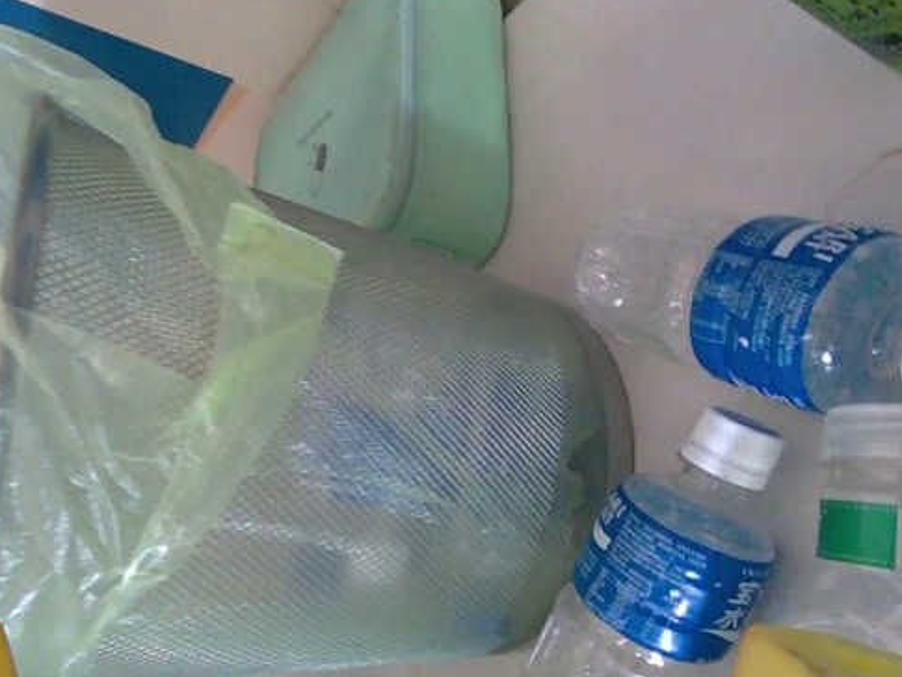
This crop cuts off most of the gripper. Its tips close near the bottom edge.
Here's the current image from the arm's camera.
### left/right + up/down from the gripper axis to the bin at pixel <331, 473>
left by 1.4cm, down by 7.4cm

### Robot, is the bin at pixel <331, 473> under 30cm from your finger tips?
yes

